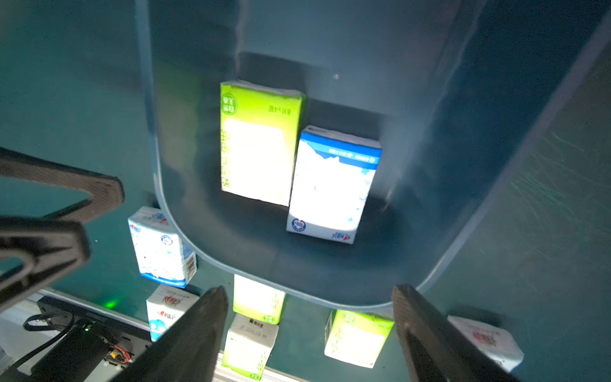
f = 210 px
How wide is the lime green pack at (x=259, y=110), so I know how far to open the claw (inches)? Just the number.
2.0
